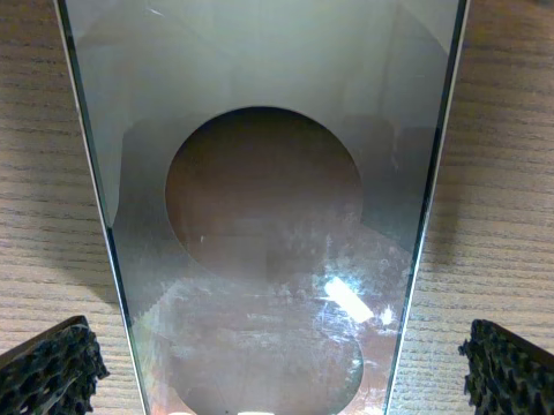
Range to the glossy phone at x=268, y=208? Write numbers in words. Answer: Ninety-two millimetres
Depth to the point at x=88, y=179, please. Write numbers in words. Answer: Ninety-four millimetres
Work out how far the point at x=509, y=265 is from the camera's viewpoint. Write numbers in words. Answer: One hundred seven millimetres
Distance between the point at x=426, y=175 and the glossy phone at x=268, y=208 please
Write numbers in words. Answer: Forty millimetres
